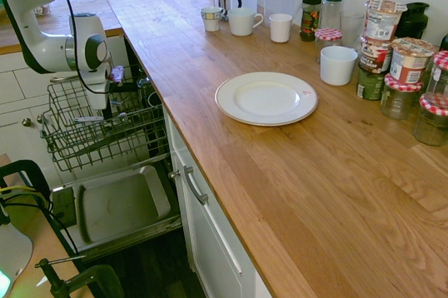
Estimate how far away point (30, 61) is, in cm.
79.4
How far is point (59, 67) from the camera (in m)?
0.815
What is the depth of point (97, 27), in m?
0.879
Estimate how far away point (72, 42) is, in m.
0.805
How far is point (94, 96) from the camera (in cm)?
90.9
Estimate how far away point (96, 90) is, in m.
0.906
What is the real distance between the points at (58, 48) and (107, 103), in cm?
25.6
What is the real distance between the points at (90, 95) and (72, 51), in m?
0.151
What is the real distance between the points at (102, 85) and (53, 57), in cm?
14.7
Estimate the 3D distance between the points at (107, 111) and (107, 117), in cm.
2.6
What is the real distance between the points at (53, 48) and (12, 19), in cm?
10.5
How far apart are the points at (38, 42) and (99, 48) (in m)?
0.135
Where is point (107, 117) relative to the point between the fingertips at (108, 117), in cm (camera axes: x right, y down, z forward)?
0.2, -0.1, -1.2
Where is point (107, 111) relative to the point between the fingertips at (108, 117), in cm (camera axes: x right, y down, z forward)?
0.9, -2.0, -2.8
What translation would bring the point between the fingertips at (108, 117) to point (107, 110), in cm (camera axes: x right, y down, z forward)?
1.1, -2.6, -3.2
